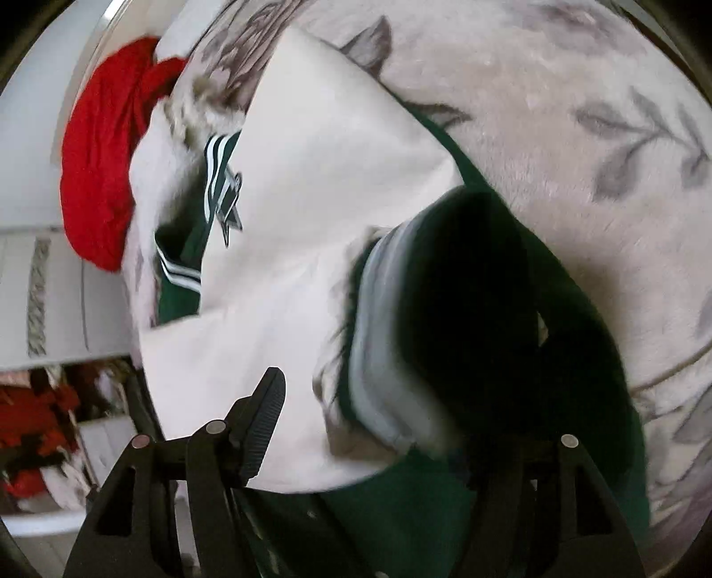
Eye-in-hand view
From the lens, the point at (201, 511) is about 3.9 centimetres away.
